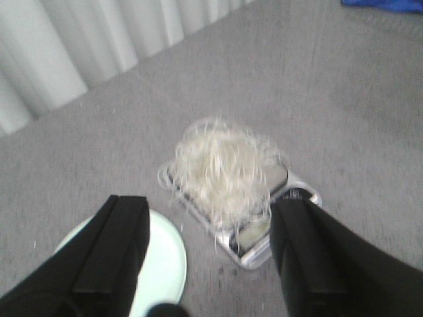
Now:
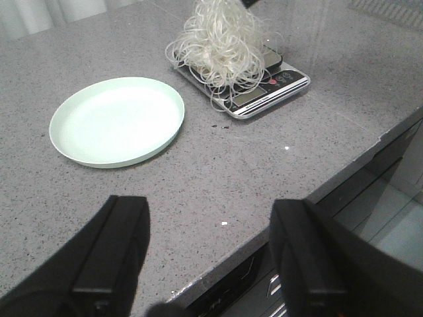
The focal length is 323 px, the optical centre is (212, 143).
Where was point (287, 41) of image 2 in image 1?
[287, 128]
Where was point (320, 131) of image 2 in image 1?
hidden
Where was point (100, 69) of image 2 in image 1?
[88, 187]
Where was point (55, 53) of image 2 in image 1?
[37, 163]
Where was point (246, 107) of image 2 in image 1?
[255, 251]
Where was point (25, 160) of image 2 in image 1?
out of view
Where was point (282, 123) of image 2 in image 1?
hidden
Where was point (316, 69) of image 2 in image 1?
[324, 171]
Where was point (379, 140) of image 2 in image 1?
hidden
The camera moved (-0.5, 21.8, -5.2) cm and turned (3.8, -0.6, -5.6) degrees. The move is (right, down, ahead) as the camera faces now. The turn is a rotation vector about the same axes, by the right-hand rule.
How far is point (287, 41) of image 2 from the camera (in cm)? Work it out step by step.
Same point in image 1: (287, 128)
Lens distortion: small
With the camera's turn undone = (287, 128) rotated by (-3.8, 0.6, 5.6) degrees = (291, 157)
Parallax in y = 157 − 41 = 116 px
Pixels from centre = 157 − 143 = 14 px
Depth = (focal length × move down − pixels from centre × move ahead) / parallax = (323 × 21.8 − 14 × (-5.2)) / 116 = (7041.4 − (-72.8)) / 116 = 7114.2 / 116 = 61.3 cm
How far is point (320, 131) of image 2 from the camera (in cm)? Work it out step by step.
Same point in image 1: hidden, so can't triangulate
Depth by eye ≈ 44.3 cm
